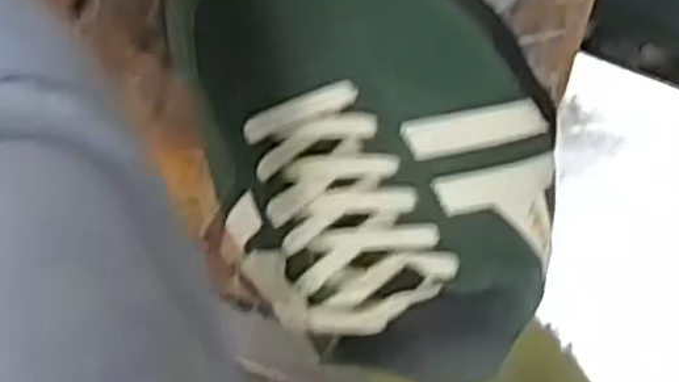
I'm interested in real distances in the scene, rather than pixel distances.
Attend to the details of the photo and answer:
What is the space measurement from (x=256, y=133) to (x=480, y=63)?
101 mm

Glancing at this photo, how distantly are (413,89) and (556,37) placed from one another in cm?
15.0

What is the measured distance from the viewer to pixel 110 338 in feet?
0.629

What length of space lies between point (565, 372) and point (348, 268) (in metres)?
0.228

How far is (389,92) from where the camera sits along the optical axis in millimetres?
354

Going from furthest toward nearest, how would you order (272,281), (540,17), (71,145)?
(540,17) → (272,281) → (71,145)

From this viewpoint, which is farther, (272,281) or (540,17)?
(540,17)

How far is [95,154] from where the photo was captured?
0.205 meters

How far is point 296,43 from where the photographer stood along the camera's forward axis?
34.9 cm

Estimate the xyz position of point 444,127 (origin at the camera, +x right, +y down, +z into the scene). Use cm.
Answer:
(4.5, -2.7, 36.1)

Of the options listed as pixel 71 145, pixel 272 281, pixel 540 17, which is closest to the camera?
pixel 71 145

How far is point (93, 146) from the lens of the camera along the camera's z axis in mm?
206

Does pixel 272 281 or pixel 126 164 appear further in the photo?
pixel 272 281

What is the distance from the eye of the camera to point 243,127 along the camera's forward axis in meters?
0.366

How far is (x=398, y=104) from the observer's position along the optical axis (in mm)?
356

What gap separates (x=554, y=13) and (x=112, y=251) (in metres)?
0.337

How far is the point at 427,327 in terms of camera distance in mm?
418

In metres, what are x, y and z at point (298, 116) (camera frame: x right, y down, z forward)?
(-0.016, -0.032, 0.360)

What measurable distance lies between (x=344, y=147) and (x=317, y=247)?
1.80 inches

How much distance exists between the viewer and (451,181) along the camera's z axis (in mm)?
363

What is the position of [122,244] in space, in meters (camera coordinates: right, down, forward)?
(-0.049, 0.012, 0.205)

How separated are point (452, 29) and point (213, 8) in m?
0.100

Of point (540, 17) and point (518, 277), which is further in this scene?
point (540, 17)
